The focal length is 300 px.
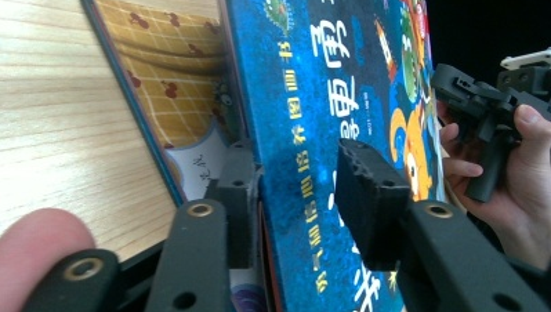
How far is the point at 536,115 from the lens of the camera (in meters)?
0.278

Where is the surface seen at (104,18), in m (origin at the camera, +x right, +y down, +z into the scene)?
(-0.080, -0.064, 0.138)

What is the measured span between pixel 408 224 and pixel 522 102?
0.989 feet

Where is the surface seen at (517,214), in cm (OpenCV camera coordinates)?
(25.4, 6.2, 31.7)

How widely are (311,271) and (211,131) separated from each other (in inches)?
3.29

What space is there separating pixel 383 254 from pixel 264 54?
73mm

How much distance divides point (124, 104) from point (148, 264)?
3.34 inches

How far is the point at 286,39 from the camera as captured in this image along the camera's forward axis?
0.118 meters

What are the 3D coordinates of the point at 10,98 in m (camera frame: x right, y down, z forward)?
(-0.089, -0.019, 0.098)

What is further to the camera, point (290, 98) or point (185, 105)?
point (185, 105)

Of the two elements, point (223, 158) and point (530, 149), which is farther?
point (530, 149)

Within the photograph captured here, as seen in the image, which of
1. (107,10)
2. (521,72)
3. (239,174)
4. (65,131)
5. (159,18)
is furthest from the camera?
(521,72)

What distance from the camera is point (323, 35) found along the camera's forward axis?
15.2 cm

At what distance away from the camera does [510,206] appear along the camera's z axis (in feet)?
1.037

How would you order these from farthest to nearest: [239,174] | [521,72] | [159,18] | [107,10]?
[521,72] > [159,18] > [107,10] > [239,174]

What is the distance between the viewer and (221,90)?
0.170 meters

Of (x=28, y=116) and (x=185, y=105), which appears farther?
(x=185, y=105)

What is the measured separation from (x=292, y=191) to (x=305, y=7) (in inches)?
3.42

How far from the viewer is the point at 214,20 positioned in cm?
19.4

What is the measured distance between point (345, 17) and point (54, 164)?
0.534 ft

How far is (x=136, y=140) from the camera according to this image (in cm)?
12.3

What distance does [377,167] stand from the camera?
0.275 ft

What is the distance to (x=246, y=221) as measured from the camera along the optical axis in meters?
0.077
